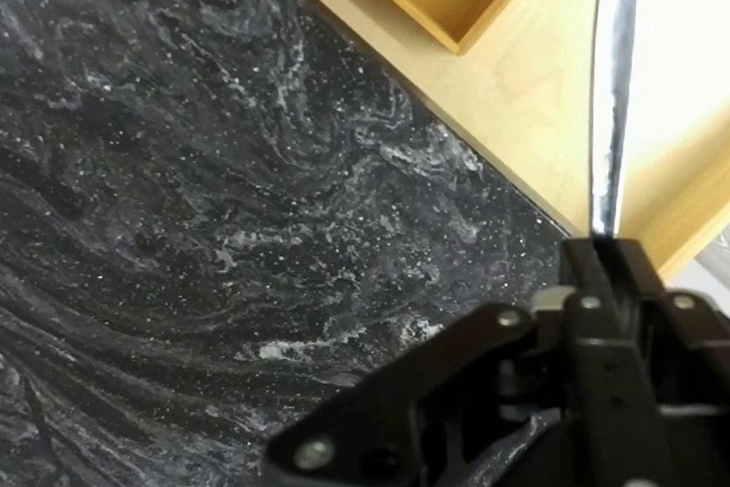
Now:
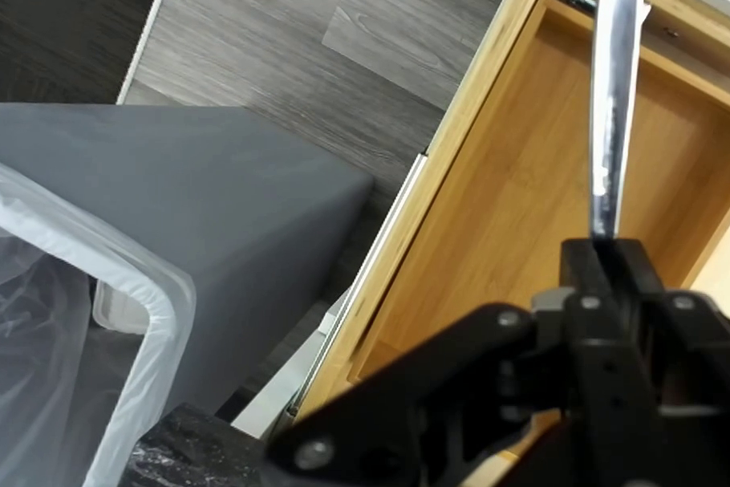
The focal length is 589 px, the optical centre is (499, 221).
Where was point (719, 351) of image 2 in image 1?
on the gripper
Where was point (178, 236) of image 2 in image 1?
out of view
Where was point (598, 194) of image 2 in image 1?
moved
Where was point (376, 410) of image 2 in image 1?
on the gripper
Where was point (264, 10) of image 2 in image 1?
out of view
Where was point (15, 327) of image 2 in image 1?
out of view
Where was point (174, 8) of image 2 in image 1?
out of view
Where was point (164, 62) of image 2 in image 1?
out of view
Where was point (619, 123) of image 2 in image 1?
moved
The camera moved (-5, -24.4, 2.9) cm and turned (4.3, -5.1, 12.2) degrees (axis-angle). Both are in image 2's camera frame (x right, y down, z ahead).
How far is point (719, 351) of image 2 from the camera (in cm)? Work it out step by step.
In image 1: it moves with the camera, so can't triangulate
Depth: about 10.3 cm
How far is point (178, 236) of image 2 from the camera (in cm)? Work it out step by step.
In image 1: out of view, so can't triangulate
Depth: about 53.6 cm
